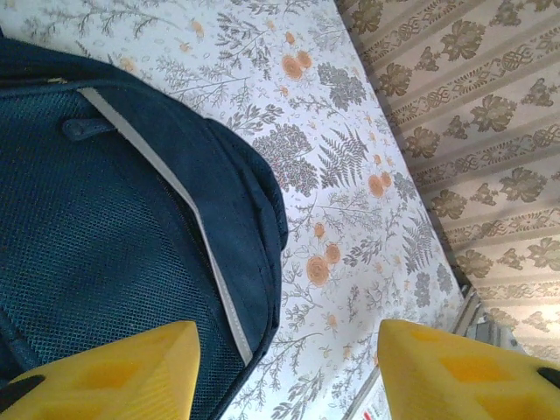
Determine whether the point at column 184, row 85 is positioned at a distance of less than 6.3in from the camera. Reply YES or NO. NO
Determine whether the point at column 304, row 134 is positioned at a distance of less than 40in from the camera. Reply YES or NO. YES
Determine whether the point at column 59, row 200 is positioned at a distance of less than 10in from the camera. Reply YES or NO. YES
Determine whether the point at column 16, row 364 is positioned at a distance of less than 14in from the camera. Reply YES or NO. YES
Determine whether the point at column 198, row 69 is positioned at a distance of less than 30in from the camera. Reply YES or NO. YES
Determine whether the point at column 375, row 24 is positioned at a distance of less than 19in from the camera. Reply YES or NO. NO
